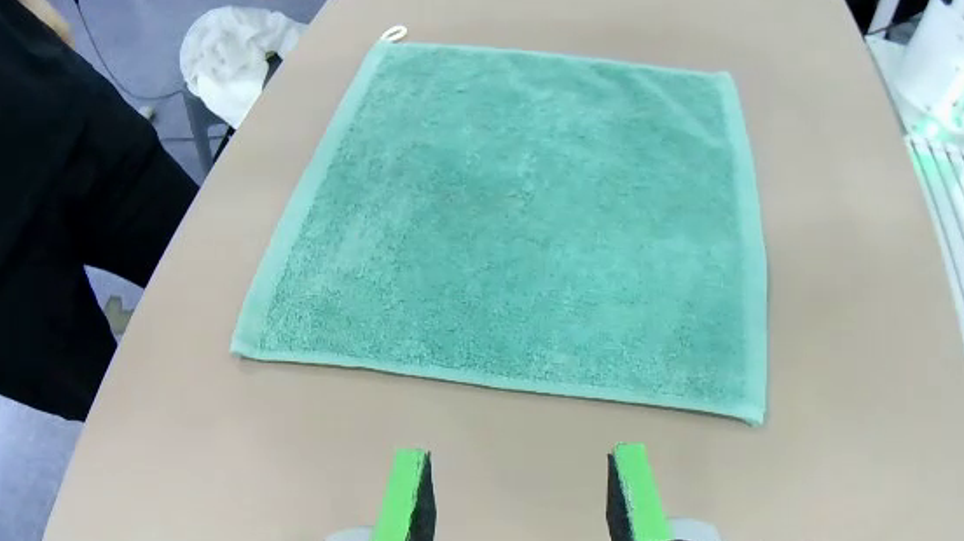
Input: Width of the green towel located at [531, 222] please.
Output: 34.8 cm
